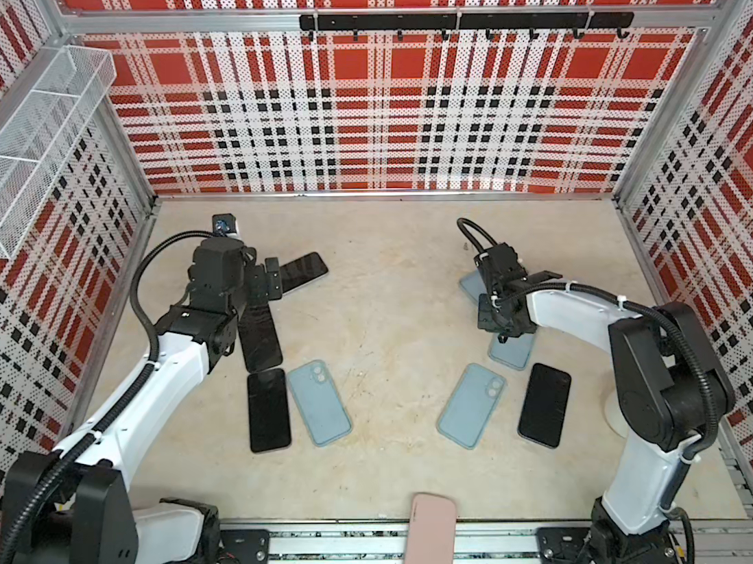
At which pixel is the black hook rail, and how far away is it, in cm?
(349, 21), 89.4 cm
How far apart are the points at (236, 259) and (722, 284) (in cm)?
88.3
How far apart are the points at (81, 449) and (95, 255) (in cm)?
71.9
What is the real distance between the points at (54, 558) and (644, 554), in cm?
70.9
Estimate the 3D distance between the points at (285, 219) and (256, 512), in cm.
64.2
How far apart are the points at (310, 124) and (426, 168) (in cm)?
31.0
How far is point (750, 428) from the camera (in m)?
0.876
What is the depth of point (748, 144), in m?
0.872
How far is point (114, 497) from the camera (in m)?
0.412
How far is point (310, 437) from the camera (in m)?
0.864
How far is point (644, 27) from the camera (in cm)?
94.6
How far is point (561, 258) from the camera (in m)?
1.113
